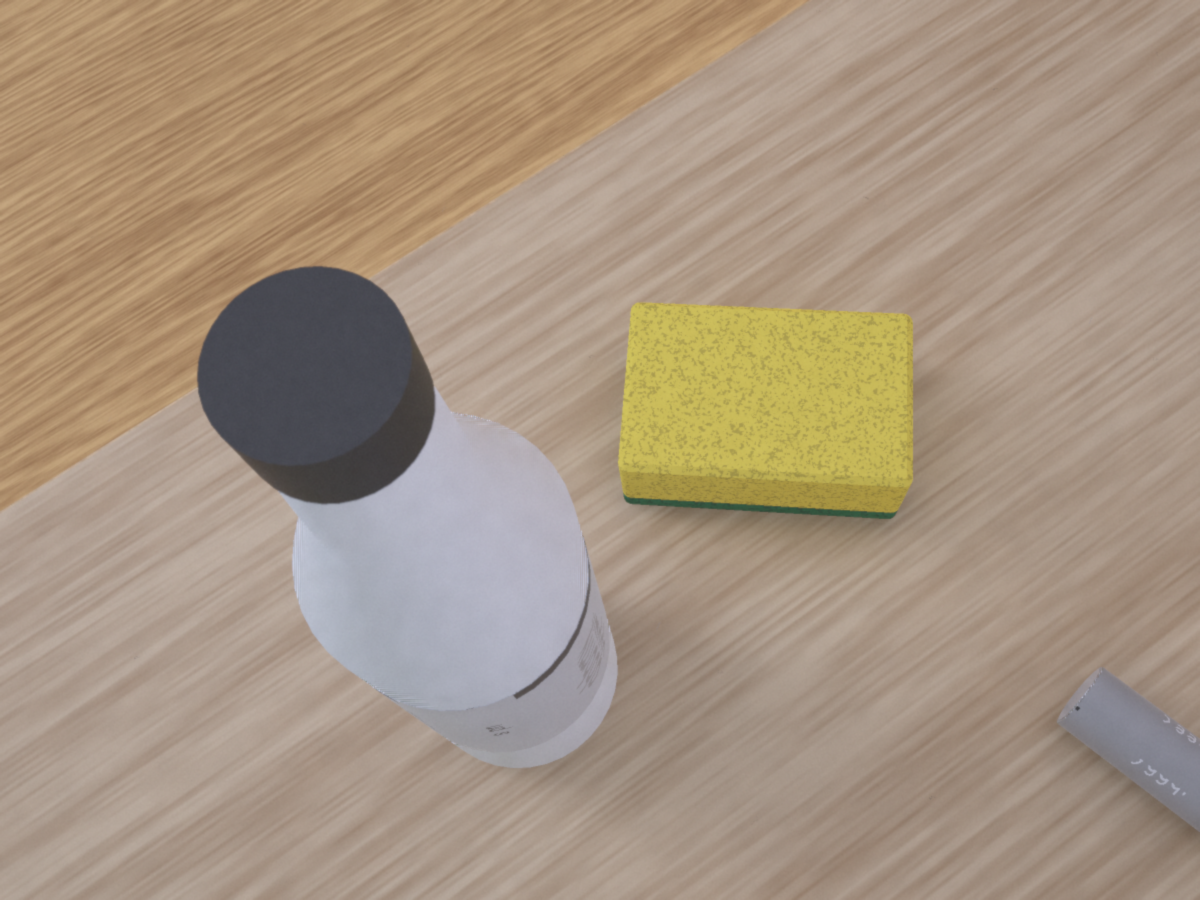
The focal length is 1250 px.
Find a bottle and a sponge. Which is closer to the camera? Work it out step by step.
Bottle: at (413, 520), depth ~ 20.0 cm
Sponge: at (768, 410), depth ~ 37.5 cm
Comparison: 20.0 < 37.5
Answer: bottle
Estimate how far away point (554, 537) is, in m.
0.247
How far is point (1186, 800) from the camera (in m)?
0.345
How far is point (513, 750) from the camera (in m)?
0.339
